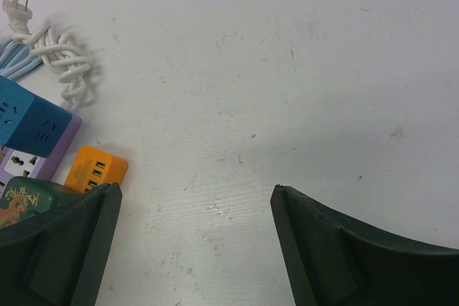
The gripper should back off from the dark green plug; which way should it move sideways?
right
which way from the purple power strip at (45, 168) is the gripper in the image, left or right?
right
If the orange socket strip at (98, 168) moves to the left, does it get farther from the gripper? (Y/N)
Y
